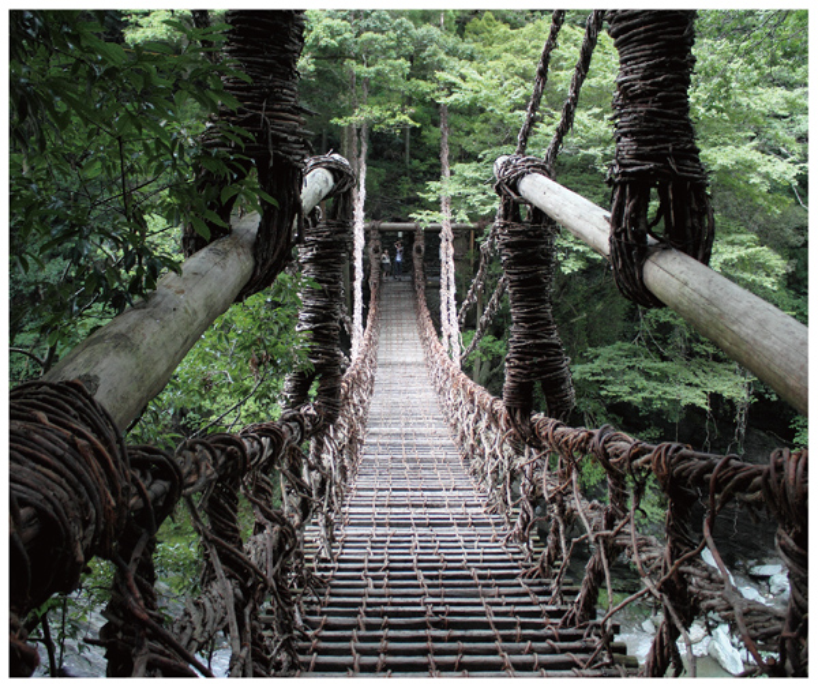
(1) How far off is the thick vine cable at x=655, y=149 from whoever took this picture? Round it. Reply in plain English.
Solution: In this image, the depth of the thick vine cable at x=655, y=149 is roughly 2.3 m.
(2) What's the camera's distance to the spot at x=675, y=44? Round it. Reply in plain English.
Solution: The distance from the camera to the spot at x=675, y=44 is 2.3 m.
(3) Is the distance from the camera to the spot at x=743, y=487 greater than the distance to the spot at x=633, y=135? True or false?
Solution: False.
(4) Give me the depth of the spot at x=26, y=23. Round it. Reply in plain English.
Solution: The distance from the camera to the spot at x=26, y=23 is 1.6 m.
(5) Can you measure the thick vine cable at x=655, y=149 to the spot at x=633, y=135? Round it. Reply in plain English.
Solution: The spot at x=633, y=135 lies at a distance from the thick vine cable at x=655, y=149 of about 0.1 m.
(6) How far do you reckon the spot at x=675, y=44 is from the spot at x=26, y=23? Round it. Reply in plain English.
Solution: The spot at x=675, y=44 and the spot at x=26, y=23 are 1.9 m apart.
